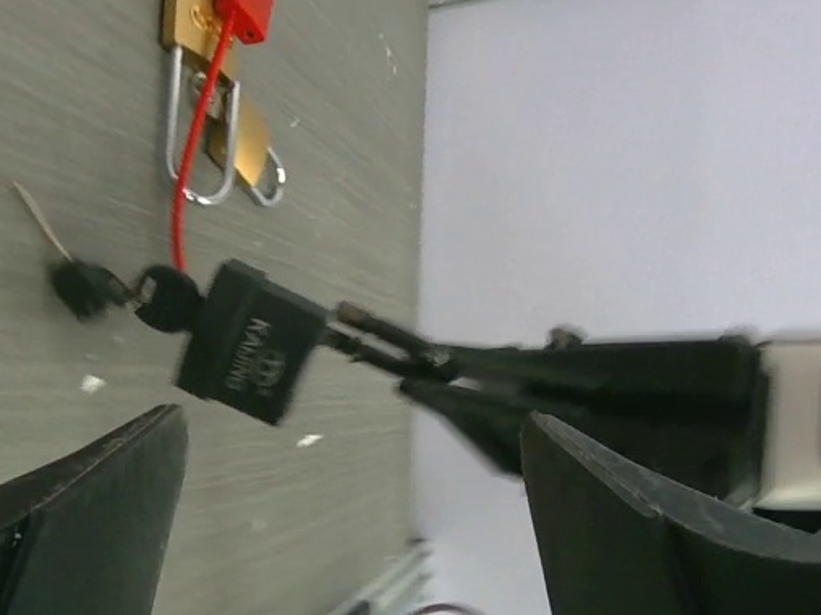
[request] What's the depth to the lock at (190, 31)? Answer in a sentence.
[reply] The lock at (190, 31) has a depth from the camera of 13.5 inches.
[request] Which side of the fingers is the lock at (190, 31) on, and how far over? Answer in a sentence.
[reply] The off-center distance of the lock at (190, 31) from the gripper centerline is 3.6 inches to the left.
